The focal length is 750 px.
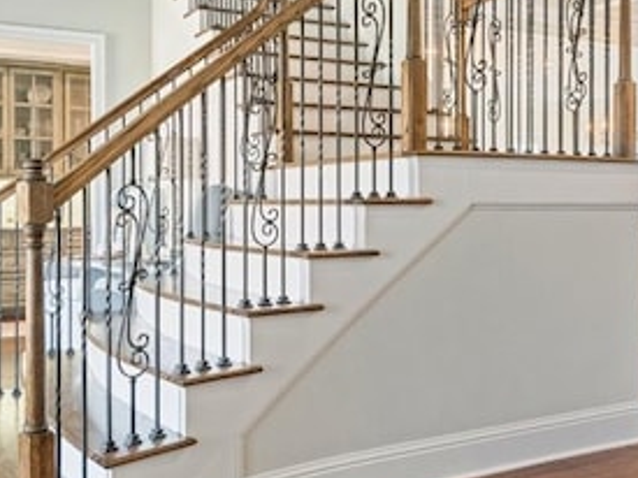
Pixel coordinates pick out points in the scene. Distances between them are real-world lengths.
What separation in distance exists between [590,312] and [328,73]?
304cm

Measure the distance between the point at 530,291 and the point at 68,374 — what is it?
2213 mm

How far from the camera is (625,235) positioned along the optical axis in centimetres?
349

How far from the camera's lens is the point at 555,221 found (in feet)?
10.8

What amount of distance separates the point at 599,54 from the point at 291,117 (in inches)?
216

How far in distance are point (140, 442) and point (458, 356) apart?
1.33 m

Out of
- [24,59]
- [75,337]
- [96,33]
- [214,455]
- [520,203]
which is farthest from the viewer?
[24,59]

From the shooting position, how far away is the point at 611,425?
3.47 metres

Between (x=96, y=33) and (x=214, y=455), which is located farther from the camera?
(x=96, y=33)

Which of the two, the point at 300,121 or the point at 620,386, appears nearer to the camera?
the point at 620,386

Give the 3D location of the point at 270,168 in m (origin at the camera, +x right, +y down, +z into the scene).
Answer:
(-0.25, -0.37, 3.90)

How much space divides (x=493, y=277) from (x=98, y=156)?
172 cm

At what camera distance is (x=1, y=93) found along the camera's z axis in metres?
7.79

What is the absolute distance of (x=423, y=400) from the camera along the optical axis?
2.98m

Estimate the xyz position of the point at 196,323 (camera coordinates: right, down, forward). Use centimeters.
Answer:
(-47, 32, 284)

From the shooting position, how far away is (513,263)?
3.17 m

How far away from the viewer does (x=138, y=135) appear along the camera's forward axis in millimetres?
2215

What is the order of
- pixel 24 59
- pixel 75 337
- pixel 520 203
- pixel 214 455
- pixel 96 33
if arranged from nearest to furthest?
1. pixel 214 455
2. pixel 520 203
3. pixel 75 337
4. pixel 96 33
5. pixel 24 59

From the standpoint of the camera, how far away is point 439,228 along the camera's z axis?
2967mm

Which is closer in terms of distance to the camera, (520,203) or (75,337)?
(520,203)

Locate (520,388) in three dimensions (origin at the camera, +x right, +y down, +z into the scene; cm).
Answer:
(86, 64, 323)

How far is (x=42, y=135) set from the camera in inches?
316

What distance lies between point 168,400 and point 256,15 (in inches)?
80.5
